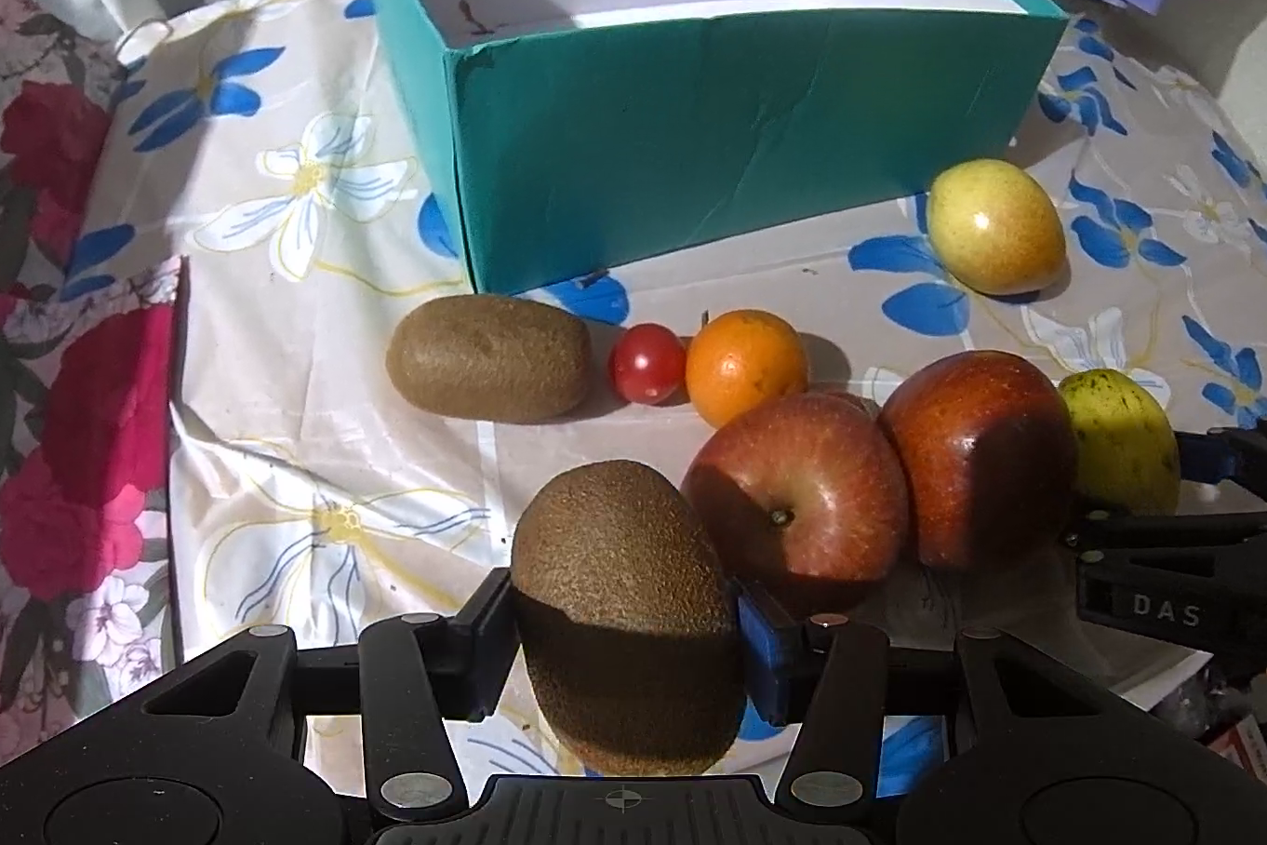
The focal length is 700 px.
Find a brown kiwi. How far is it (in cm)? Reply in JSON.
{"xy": [631, 643], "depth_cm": 11.9}
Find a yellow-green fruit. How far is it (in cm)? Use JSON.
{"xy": [993, 223], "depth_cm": 24.5}
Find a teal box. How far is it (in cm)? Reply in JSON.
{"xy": [636, 55], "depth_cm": 18.6}
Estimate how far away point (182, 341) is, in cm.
24.2
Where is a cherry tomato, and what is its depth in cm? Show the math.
Position in the image: (646, 362)
Opposite edges: (647, 323), (647, 404)
Span in pixels = 404 - 323 = 81 px
Actual span ≈ 2.7 cm
Distance = focal length * actual span / span in pixels = 700 * 2.7 / 81 = 23.3 cm
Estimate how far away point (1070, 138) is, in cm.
35.9
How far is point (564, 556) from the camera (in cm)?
12.7
